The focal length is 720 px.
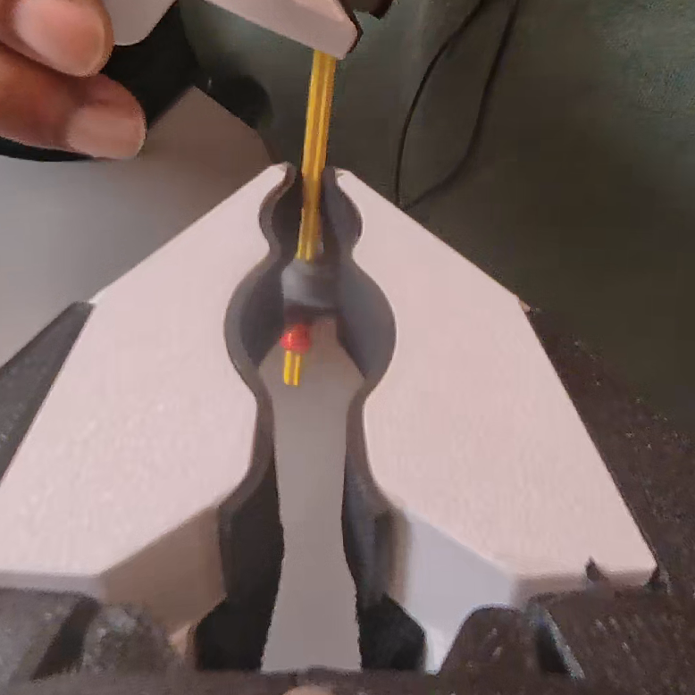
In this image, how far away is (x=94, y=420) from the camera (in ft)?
0.262

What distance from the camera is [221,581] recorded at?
0.075 meters

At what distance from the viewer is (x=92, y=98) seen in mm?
126

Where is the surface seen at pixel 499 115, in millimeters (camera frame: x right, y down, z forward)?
(50, -78, 233)

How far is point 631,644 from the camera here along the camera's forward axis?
6.5 centimetres

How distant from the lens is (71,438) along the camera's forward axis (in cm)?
7.8

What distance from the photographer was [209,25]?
0.308 m

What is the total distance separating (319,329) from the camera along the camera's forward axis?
26.1 centimetres

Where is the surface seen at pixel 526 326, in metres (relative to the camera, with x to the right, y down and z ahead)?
(0.023, -0.004, 0.095)

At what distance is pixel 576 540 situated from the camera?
0.072 metres

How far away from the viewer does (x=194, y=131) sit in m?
0.326
